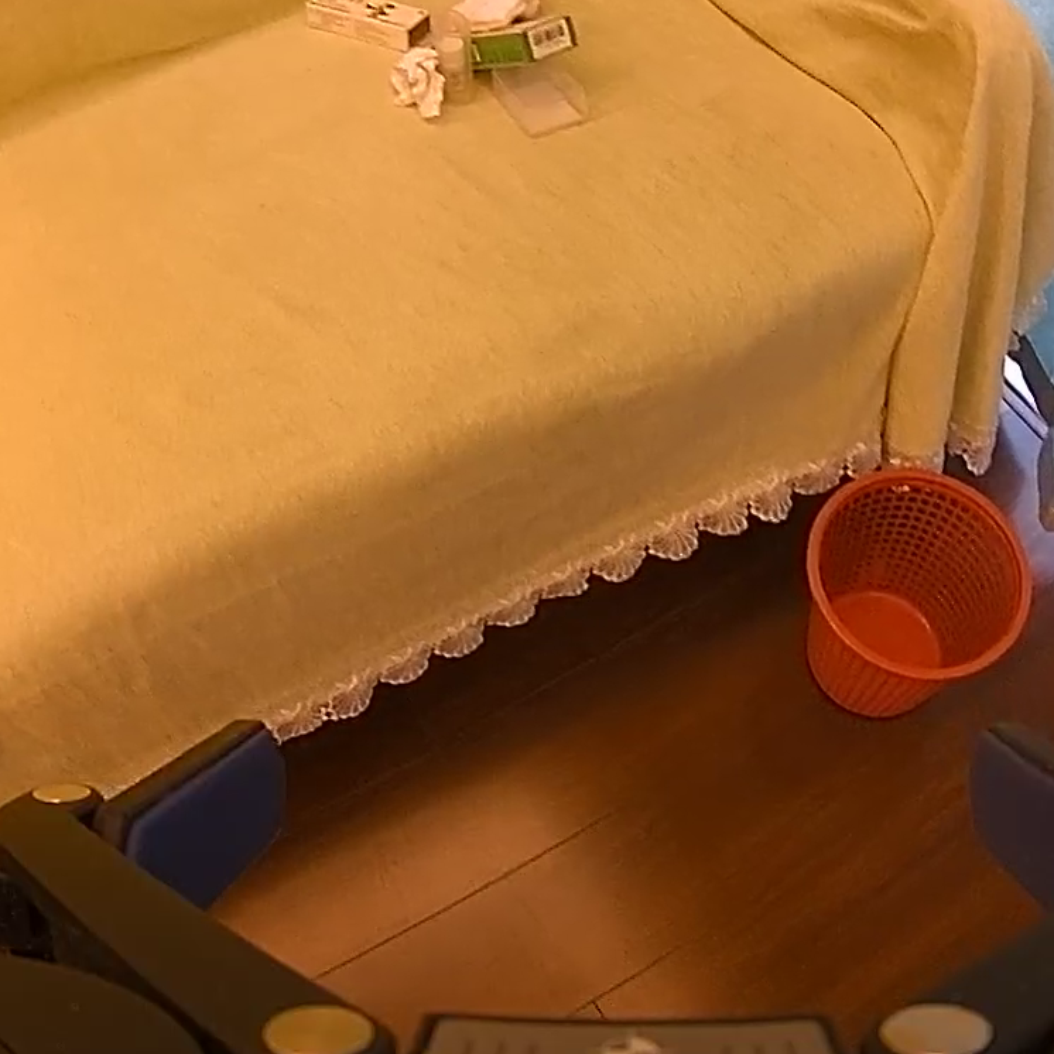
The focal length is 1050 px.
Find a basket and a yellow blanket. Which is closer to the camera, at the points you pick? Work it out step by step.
Basket: at (919, 577), depth ≈ 104.7 cm
Yellow blanket: at (173, 386), depth ≈ 68.6 cm
Comparison: 68.6 < 104.7
Closer: yellow blanket
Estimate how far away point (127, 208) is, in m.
0.765
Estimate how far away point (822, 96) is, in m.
0.897
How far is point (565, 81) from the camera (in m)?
0.881
